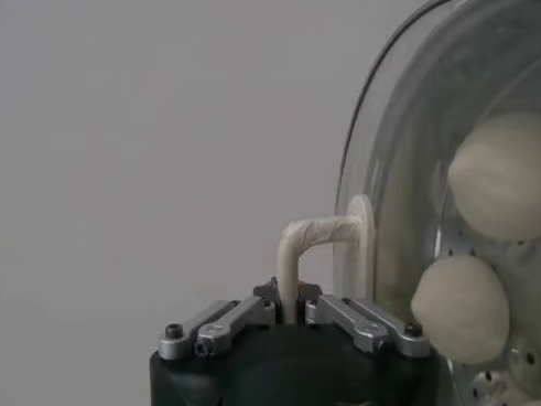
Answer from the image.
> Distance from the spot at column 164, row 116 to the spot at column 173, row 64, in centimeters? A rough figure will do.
9
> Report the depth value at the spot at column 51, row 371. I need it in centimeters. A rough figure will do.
44
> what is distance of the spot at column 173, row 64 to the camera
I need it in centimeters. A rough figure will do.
55
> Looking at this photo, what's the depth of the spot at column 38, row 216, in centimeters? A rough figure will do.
47
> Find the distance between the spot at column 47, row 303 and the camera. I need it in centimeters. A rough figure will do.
45
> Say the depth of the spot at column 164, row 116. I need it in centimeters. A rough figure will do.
53
